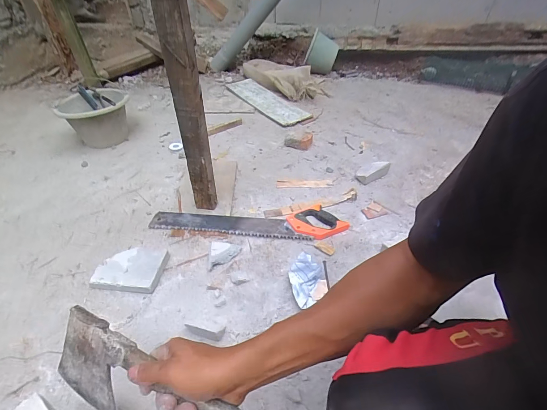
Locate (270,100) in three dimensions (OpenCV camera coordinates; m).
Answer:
(-0.016, -0.505, 1.491)

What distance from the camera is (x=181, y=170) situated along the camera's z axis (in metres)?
1.093

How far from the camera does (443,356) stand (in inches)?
11.09

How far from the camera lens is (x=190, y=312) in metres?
0.686

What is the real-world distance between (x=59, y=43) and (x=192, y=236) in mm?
1577

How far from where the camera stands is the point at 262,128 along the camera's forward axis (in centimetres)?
132.8

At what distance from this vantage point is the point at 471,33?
1.727 metres

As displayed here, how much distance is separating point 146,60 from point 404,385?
6.393 feet

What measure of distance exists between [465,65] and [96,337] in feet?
6.874

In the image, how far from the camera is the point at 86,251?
2.716 ft

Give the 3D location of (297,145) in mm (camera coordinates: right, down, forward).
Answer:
(92, -228, 1191)

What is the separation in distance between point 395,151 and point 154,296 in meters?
0.981

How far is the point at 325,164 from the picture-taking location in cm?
112.8

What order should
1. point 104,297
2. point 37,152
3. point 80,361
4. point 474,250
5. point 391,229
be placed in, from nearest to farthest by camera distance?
point 474,250
point 80,361
point 104,297
point 391,229
point 37,152

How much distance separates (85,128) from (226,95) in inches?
26.06

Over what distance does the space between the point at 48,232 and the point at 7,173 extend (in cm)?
41.4

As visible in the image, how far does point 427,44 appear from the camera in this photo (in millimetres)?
1792

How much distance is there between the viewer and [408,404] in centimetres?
24.1

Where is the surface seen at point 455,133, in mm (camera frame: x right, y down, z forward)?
(752, -296, 1278)

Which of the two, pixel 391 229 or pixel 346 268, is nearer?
pixel 346 268

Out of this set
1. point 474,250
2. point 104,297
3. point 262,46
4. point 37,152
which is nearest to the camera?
point 474,250

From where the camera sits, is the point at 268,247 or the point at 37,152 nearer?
the point at 268,247
